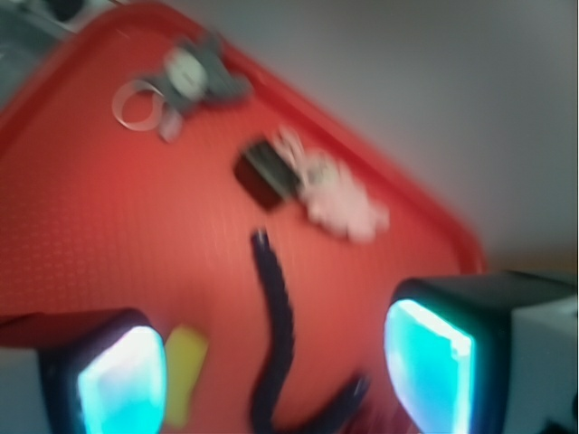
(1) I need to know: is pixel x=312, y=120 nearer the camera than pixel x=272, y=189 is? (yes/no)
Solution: No.
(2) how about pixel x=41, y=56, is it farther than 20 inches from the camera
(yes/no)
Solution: No.
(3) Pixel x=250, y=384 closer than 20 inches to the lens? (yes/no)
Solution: Yes.
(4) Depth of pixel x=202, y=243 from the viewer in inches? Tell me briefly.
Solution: 9.2 inches, roughly.
